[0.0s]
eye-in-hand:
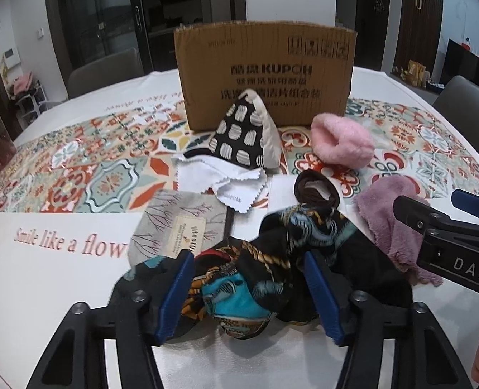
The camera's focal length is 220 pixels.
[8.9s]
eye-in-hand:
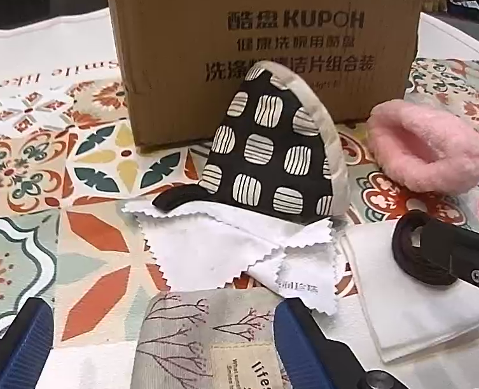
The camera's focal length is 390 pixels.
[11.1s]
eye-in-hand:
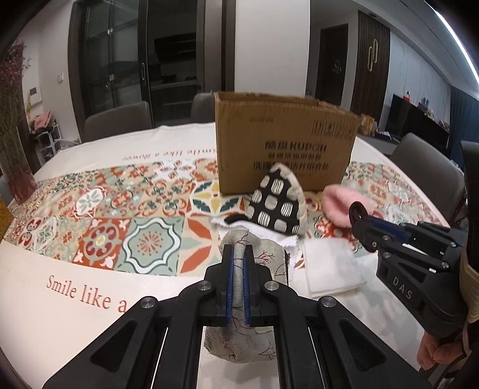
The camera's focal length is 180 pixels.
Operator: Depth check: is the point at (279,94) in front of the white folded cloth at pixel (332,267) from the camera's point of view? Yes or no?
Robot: No.
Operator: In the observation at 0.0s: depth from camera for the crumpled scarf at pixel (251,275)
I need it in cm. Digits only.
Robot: 11.8
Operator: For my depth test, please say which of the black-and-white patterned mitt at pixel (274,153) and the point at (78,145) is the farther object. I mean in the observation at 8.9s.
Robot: point at (78,145)
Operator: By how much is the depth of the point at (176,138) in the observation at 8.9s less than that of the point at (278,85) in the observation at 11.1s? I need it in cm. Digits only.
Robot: 95.2
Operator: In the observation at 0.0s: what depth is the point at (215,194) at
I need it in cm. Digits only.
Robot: 21.2
